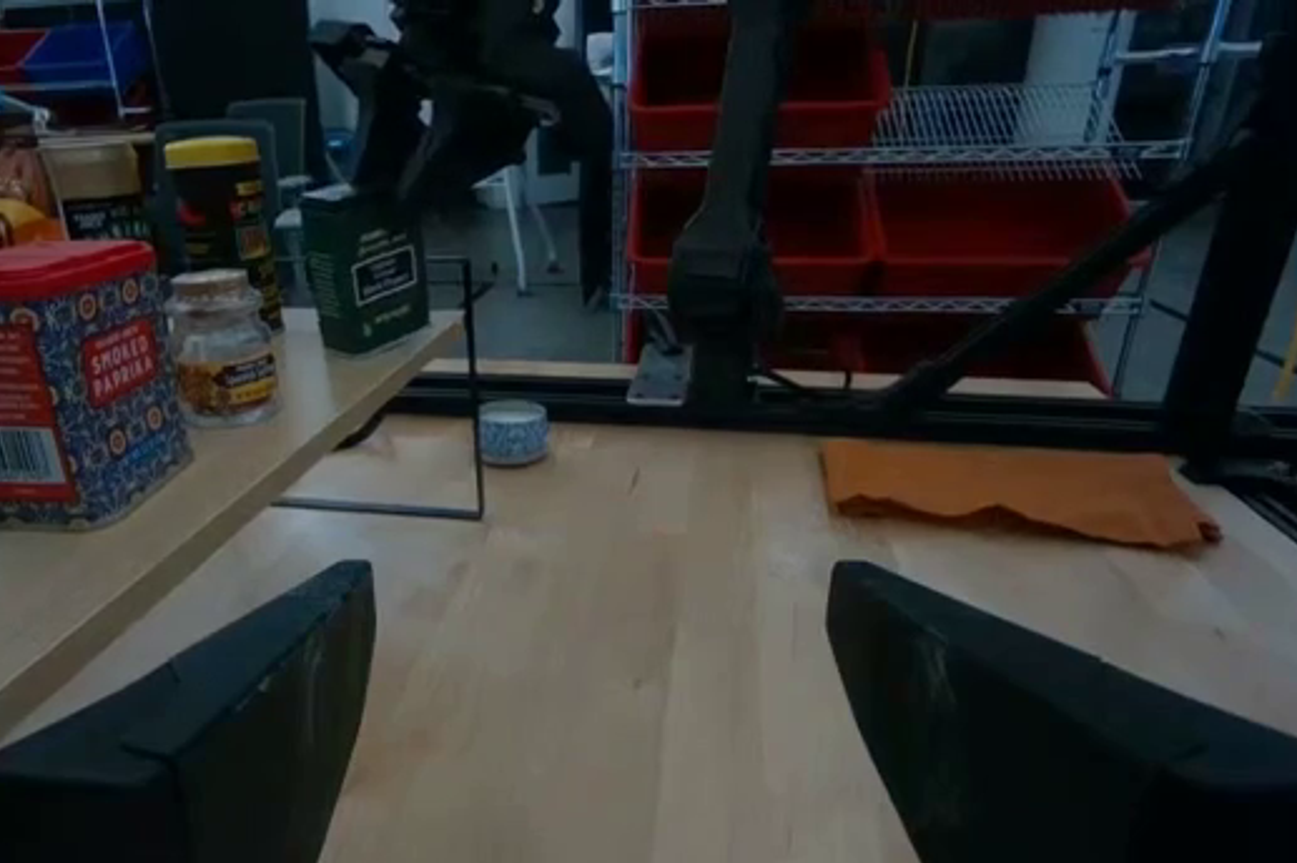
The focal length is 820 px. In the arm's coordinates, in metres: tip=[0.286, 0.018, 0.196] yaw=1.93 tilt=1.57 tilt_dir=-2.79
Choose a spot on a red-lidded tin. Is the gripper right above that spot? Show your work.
Red-lidded tin: at (43, 312)
Going straight down, the gripper lands: below the picture
Offset right in the picture ≈ -0.152 m
Offset up in the picture ≈ 0.141 m
Picture right, in the arm's axes = (cos(yaw), sin(yaw)) = (cos(1.93), sin(1.93)) = (-0.352, 0.936)
Picture up, in the arm's axes = (-sin(yaw), cos(yaw)) = (-0.936, -0.352)
Move = offset right * picture right + offset up * picture up = -0.152 * (-0.352, 0.936) + 0.141 * (-0.936, -0.352) = (-0.078, -0.192) m
Goal = tip + move = (0.286, 0.018) + (-0.078, -0.192) = (0.208, -0.174) m
Distance to move = sqrt((-0.078)^2 + (-0.192)^2) = 0.207 m
Lined up (within 0.02 m)? 0.207 >= 0.02, so no
